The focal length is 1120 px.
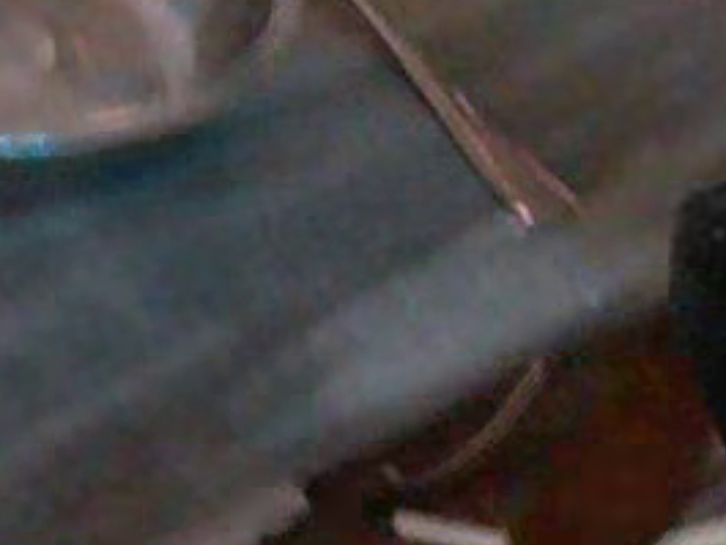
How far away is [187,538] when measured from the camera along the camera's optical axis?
178mm

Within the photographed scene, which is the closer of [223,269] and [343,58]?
[223,269]

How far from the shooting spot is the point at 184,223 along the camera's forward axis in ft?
0.708

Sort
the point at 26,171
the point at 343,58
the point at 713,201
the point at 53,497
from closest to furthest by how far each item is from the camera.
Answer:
the point at 713,201 < the point at 53,497 < the point at 26,171 < the point at 343,58

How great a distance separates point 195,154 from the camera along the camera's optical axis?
9.20 inches

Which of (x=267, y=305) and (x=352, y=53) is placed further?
(x=352, y=53)

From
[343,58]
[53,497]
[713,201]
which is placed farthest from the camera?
[343,58]

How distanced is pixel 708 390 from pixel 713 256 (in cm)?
1.2

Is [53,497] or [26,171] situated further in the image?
[26,171]

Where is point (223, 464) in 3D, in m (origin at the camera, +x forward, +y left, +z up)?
(0.181, 0.023, -0.030)

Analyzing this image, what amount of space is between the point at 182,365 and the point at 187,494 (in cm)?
2.2

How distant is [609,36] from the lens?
1.163 ft

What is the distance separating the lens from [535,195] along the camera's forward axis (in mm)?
264

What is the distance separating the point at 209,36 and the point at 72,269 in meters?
0.080

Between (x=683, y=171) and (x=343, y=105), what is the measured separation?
92 mm

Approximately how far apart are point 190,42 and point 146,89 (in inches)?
0.77

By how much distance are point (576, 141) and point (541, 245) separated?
0.171 ft

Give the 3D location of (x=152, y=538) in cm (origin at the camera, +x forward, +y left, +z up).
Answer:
(17.2, 3.2, -4.0)

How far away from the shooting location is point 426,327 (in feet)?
0.715

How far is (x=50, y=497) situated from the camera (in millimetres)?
162

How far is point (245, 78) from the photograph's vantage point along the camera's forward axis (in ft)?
0.695

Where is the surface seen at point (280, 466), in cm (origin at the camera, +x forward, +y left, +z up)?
(18.9, 1.4, -3.2)

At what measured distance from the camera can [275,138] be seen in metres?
0.248
